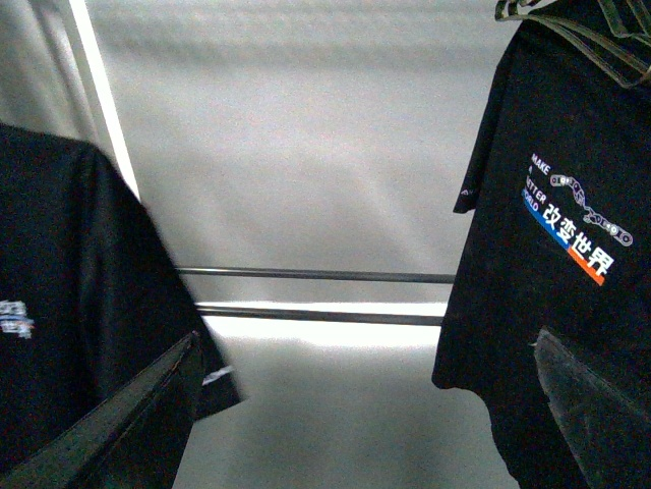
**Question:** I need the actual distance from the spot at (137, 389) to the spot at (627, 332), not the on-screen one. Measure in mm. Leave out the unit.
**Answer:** 539

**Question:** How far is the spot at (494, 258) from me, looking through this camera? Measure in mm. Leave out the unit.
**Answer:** 729

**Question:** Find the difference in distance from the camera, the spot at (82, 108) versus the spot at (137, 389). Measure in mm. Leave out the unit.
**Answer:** 1226

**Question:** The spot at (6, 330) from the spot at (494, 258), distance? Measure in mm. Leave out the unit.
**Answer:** 700

